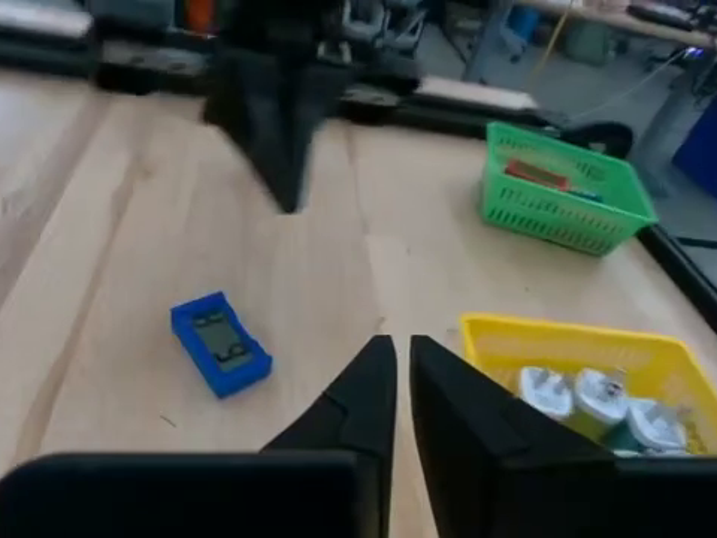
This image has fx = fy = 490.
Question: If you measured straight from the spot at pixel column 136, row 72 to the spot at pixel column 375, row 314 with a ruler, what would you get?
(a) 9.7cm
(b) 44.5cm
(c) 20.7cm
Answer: (c) 20.7cm

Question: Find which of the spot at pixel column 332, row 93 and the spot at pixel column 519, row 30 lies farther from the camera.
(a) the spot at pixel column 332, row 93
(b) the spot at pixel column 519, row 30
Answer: (b) the spot at pixel column 519, row 30

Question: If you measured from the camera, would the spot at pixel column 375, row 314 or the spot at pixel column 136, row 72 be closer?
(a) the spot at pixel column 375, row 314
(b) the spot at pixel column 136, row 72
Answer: (b) the spot at pixel column 136, row 72

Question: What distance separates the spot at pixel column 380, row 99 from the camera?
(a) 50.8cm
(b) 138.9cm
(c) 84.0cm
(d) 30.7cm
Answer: (d) 30.7cm

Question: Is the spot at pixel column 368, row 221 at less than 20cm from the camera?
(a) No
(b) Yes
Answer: (a) No

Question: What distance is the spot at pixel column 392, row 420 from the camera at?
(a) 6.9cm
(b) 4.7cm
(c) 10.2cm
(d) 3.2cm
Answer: (a) 6.9cm

